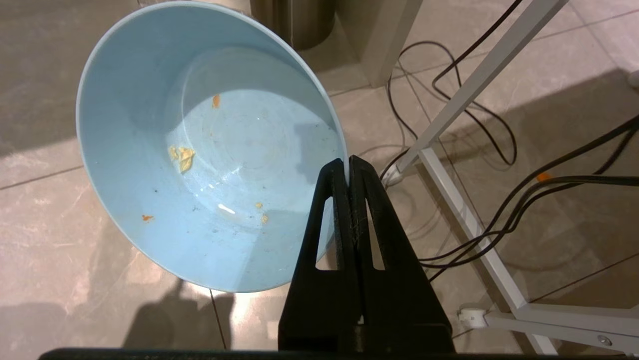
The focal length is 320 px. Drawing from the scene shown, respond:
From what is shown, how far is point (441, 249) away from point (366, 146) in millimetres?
288

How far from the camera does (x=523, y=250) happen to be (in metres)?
0.744

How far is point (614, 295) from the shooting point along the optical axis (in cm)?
72.9

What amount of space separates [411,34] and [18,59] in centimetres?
101.4

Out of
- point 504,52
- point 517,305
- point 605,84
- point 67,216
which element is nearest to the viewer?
point 504,52

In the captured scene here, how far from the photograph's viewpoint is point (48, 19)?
841 mm

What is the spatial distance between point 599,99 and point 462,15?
452mm

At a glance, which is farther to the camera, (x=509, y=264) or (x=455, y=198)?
(x=509, y=264)

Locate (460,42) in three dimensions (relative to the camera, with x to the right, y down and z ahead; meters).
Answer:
(0.388, -0.387, 0.906)

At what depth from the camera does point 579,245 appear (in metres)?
0.763

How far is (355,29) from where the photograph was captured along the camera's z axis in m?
0.815

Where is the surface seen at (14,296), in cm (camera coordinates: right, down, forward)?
(-59.3, 22.3, 61.4)

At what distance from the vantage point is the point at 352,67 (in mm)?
851

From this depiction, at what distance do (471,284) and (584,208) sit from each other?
37.6cm

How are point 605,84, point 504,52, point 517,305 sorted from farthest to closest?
point 605,84 > point 517,305 > point 504,52

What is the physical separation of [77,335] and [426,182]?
77.7 cm

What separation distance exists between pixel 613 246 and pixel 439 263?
1.469 feet

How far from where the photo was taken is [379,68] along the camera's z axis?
0.771 meters

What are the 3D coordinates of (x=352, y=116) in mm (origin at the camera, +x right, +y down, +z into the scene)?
(75, -159, 802)

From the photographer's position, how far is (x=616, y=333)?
36.4 centimetres

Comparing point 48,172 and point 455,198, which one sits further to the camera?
point 48,172

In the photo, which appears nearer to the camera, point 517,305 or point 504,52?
point 504,52

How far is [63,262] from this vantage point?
640 millimetres
